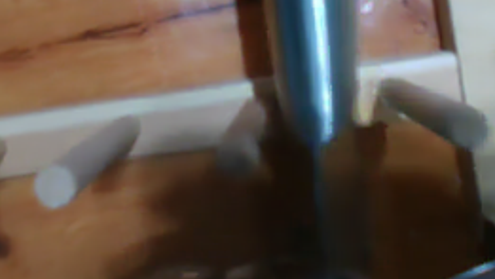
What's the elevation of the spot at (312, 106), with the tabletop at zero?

9.8 cm

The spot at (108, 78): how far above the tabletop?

0.0 cm

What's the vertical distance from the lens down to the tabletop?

28.5 cm

